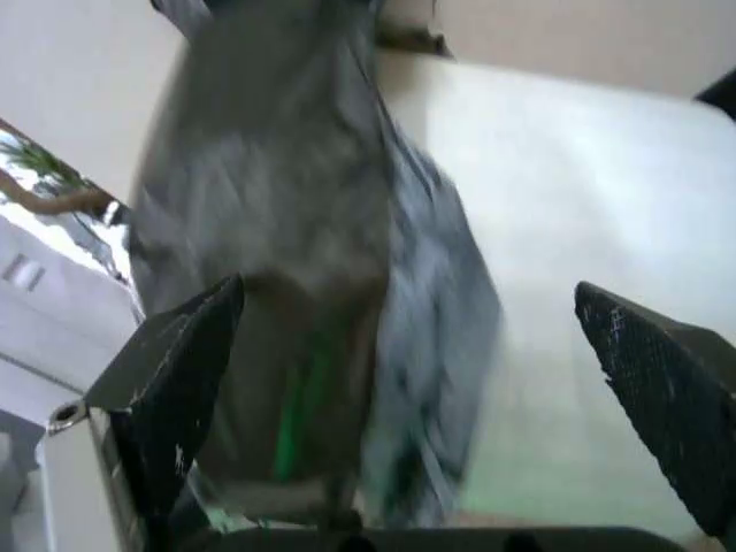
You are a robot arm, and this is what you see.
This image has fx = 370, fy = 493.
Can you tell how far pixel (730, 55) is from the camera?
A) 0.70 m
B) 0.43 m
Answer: B
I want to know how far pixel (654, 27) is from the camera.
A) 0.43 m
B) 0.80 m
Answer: A
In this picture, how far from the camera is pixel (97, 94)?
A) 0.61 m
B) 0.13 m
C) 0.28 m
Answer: A
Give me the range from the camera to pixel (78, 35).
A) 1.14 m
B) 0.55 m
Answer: B
